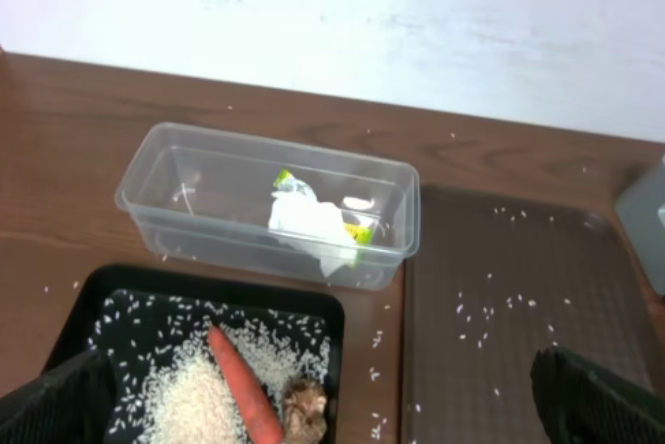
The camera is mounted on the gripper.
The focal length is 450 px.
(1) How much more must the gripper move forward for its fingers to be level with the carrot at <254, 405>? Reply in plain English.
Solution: The forward distance from the fingertips along the gripper's axis to the carrot at <254, 405> is 22.0 cm.
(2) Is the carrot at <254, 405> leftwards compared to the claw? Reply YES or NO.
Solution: YES
